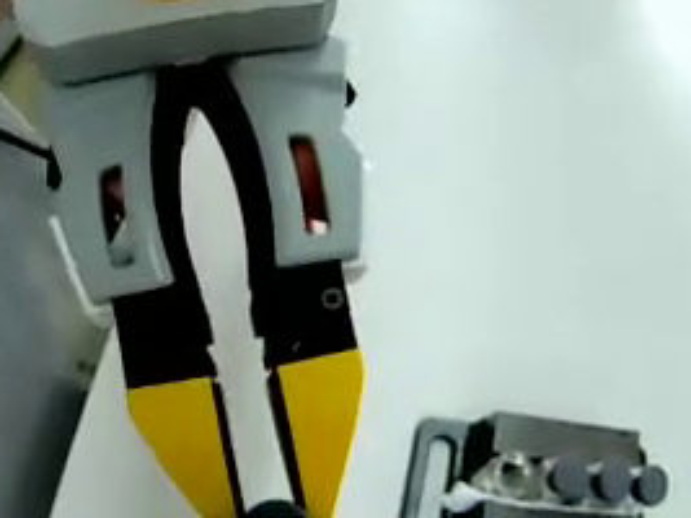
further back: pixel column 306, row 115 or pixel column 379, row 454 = Pixel column 379, row 454
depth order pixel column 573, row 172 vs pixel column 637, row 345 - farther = Pixel column 573, row 172
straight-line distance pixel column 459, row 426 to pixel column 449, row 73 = 27.1 cm
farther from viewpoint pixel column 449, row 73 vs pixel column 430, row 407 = Pixel column 449, row 73
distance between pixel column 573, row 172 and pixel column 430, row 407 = 20.5 cm
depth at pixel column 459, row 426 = 27.4 cm
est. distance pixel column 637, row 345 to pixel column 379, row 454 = 17.6 cm
